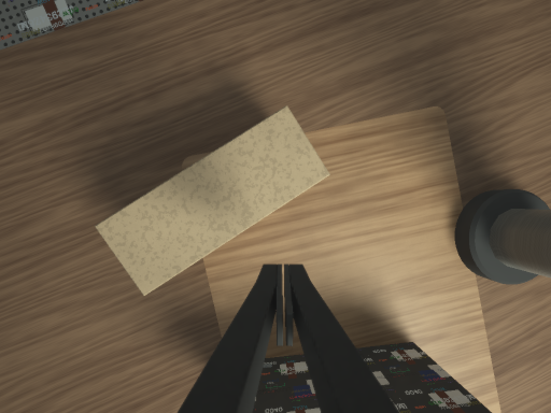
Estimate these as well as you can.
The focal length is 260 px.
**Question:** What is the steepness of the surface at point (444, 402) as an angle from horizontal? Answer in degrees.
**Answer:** 90°.

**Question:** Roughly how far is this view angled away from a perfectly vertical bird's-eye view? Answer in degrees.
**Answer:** 5°.

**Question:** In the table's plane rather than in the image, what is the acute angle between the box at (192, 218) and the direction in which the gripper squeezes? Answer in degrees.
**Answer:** 33°.

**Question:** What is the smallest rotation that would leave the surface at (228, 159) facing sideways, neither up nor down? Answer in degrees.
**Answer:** 90°.

